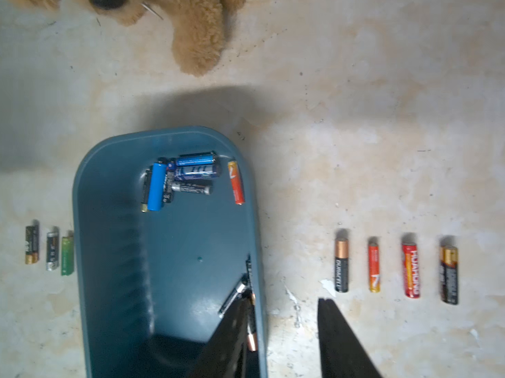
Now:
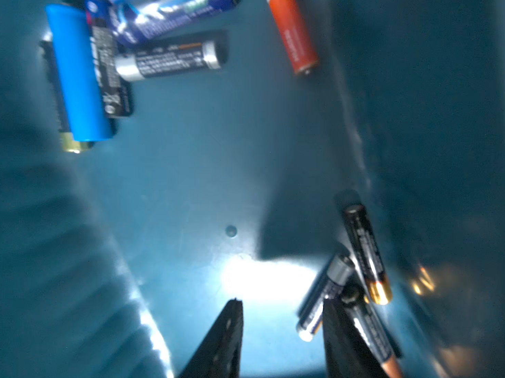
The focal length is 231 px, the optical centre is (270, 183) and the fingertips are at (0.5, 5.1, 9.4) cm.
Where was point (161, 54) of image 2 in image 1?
[190, 186]
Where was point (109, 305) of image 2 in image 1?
[135, 283]
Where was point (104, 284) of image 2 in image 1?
[136, 272]
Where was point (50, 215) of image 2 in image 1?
[126, 236]
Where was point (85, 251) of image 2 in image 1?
[134, 254]
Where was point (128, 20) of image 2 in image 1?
[181, 173]
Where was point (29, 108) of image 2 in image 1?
[132, 191]
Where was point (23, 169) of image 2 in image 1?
[123, 215]
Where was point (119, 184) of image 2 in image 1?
[156, 228]
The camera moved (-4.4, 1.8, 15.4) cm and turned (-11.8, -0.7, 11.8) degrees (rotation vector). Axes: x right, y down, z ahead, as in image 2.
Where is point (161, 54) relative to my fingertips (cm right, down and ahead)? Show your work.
Match in image 1: (190, 186)
Lens distortion: small
With the camera's turn undone = (190, 186) rotated by (11.8, 0.7, -11.8) degrees = (190, 155)
Disparity in y = 155 − 54 = 101 px
Pixels from centre = 155 − 183 = -28 px
Depth = (focal length × move down − pixels from centre × move ahead) ÷ disparity = (231 × 1.8 − (-28) × 15.4) ÷ 101 = (415.8 − (-431.2)) ÷ 101 = 847 ÷ 101 = 8.4 cm
Right of the camera ≈ -4.0 cm
Down from the camera ≈ -4.4 cm
From the fingertips = (right, down, depth) − fingertips = (-4.0, -4.4, 8.4) − (0.5, 5.1, 9.4) = (-4.5, -9.5, -1.0) cm
Is that point where the fingertips would close? no
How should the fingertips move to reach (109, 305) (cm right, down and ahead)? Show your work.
Match in image 1: (135, 283)
Lens distortion: small, but non-square pixels can throw off triangulation
Depth ≈ 11.3 cm
Right of the camera ≈ -7.9 cm
Down from the camera ≈ 5.6 cm
From the fingertips = (right, down, depth) − fingertips = (-7.9, 5.6, 11.3) − (0.5, 5.1, 9.4) = (-8.4, 0.5, 1.9) cm
Is that point where the fingertips would close? no
